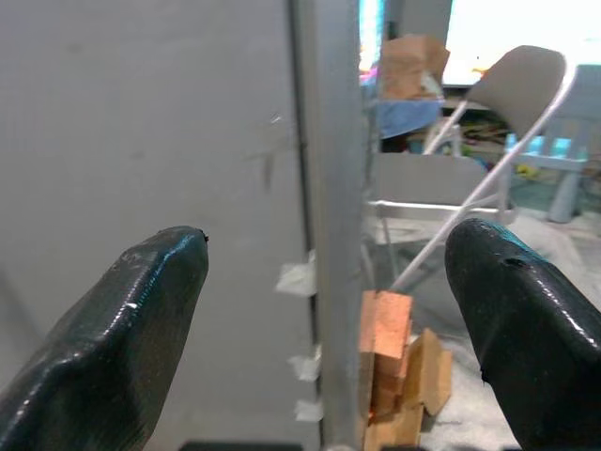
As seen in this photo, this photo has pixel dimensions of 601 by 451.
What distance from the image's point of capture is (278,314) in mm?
375

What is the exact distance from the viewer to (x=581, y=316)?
2.43 inches

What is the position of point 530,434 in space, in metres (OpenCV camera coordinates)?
(0.041, 0.037, 0.069)

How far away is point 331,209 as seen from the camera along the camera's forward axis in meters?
0.306

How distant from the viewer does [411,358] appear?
96.3 cm

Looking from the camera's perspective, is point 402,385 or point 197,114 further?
point 402,385

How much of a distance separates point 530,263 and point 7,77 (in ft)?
1.289

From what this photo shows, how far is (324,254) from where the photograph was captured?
32.9 centimetres

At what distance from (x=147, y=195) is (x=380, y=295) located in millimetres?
732

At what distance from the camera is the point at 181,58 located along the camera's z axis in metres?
0.265

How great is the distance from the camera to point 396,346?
833 millimetres

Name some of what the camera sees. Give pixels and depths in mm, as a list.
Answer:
- grey fridge (151, 178): 326 mm

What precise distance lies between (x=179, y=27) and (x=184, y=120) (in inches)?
2.52

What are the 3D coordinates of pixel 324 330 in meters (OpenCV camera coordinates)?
(0.021, 0.101, 0.377)

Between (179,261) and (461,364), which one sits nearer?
(179,261)

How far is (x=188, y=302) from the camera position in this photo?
0.291 feet

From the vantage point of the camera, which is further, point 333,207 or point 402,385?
point 402,385

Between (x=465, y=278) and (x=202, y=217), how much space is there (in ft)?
0.902
